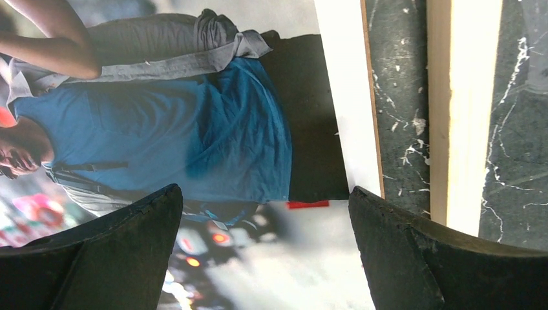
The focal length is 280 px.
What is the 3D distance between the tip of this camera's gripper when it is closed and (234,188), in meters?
0.019

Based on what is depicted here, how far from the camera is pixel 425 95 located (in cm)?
12.2

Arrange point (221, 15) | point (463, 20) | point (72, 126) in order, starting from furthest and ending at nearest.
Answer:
point (72, 126), point (221, 15), point (463, 20)

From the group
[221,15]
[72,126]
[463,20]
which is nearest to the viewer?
[463,20]

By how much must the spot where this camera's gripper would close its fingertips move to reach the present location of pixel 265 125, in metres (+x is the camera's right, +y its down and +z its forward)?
(0.001, -0.033, -0.015)

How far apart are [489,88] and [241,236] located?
0.146 m

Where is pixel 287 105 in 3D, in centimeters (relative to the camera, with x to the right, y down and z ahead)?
(0.9, -2.4, 12.8)

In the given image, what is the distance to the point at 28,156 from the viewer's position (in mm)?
162

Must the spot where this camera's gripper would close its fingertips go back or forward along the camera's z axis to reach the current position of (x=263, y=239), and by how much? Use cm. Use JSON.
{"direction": "forward", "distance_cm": 2.8}

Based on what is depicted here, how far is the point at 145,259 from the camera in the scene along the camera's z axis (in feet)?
0.345

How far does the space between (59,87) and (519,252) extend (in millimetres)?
186

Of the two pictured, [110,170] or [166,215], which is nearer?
[166,215]

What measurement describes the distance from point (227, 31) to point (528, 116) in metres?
0.138

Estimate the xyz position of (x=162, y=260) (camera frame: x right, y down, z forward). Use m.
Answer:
(-0.047, 0.045, 0.122)

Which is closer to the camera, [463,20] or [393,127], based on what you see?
[463,20]

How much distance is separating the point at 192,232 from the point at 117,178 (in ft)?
0.185

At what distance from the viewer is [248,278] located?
20.0 centimetres

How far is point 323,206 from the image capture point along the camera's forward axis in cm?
15.6

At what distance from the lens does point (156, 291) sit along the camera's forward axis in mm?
115

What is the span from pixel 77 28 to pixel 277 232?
146 millimetres

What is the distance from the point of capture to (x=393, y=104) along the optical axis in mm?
126

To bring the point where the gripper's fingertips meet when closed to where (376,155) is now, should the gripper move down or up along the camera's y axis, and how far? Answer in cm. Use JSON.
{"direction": "up", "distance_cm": 1.9}

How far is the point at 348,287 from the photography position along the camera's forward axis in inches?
7.60

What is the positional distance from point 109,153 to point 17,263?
11.4 centimetres

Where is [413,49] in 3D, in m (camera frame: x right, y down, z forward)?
(0.059, -0.044, 0.113)

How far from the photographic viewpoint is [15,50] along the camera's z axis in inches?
5.07
